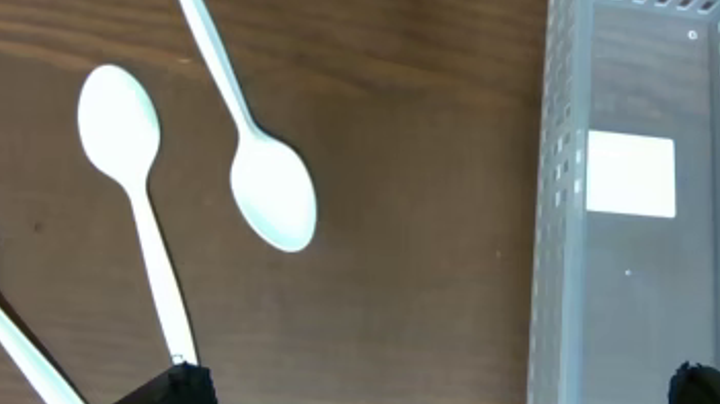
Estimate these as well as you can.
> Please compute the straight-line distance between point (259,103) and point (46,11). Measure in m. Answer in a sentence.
Point (46,11) lies at a distance from point (259,103) of about 0.120 meters.
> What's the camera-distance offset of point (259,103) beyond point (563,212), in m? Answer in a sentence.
Seen from the camera, point (259,103) lies further off than point (563,212) by about 0.060 meters.
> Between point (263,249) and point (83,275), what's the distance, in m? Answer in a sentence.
The estimated distance from point (83,275) to point (263,249) is 0.086 meters.
